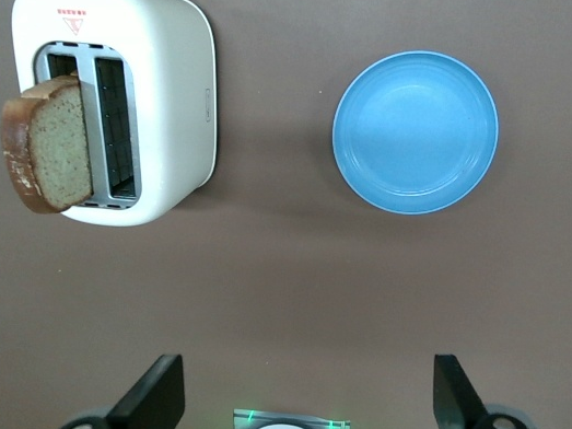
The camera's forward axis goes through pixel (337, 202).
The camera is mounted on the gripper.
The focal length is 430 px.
Express the toaster's location in a fingertip-centered frame whose axes match the camera (x right, y up, z backward). Units: mm. Answer: -159, 199, -193
Tell me the x, y, z offset in mm from the gripper's fingertips to the slice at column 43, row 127, along camera axes x right, y up, z backward. Answer: -222, 122, -168
